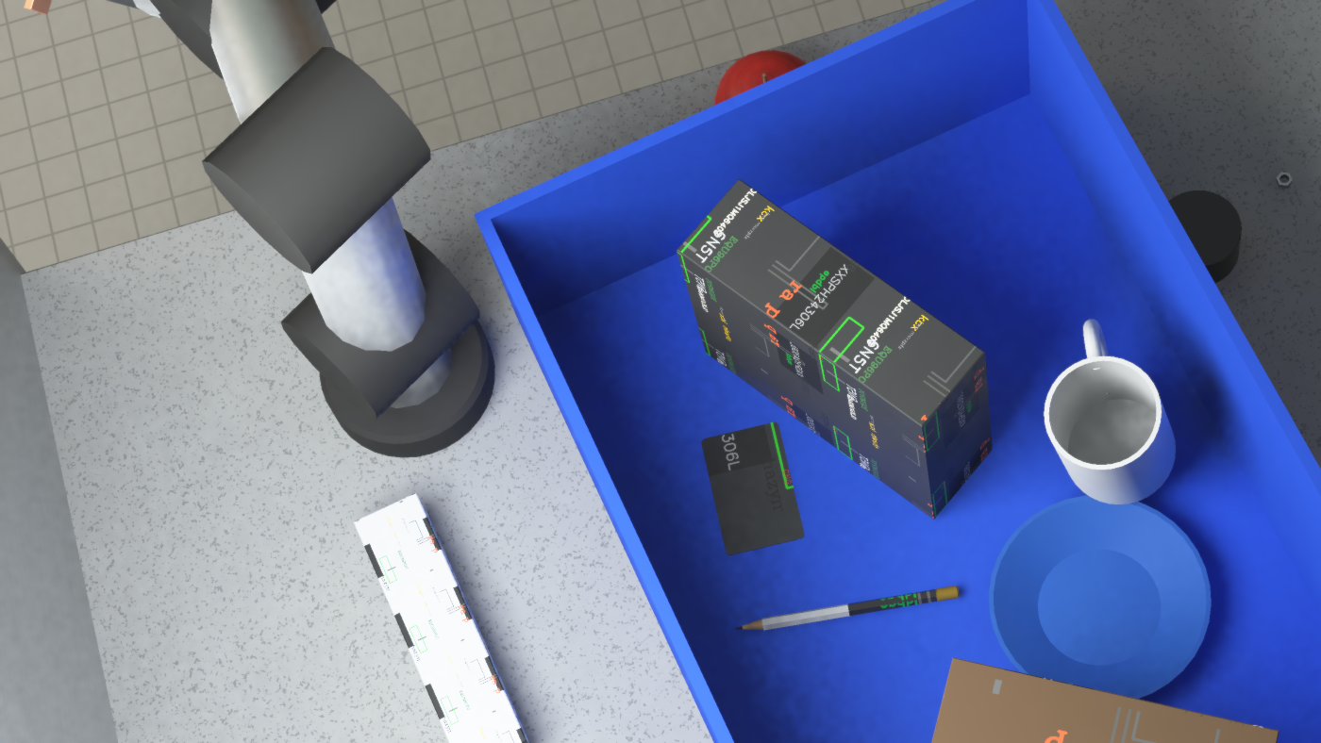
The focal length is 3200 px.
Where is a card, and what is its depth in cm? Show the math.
Position in the image: (752, 488)
Opposite edges: (738, 431), (765, 546)
Size in pixels = √((765 − 738)² + (546 − 431)²) = 118 px
Real size ≈ 8.3 cm
Distance from the camera = focal length × real size / size in pixels = 3200 × 8.3 / 118 = 225.1 cm
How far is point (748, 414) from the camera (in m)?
2.18
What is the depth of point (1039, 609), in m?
2.10
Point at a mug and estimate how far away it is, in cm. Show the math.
Position in the image: (1110, 425)
Opposite edges: (1052, 443), (1155, 388)
Size in pixels = √((1155 − 1052)² + (443 − 388)²) = 117 px
Real size ≈ 7.5 cm
Distance from the camera = focal length × real size / size in pixels = 3200 × 7.5 / 117 = 205.1 cm
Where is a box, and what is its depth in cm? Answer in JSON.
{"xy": [838, 348], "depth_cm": 199.9}
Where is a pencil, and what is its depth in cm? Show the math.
Position in the image: (853, 608)
Opposite edges: (736, 628), (957, 591)
Size in pixels = √((957 − 736)² + (628 − 591)²) = 224 px
Real size ≈ 14.8 cm
Distance from the camera = focal length × real size / size in pixels = 3200 × 14.8 / 224 = 211.4 cm
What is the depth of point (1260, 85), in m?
2.23
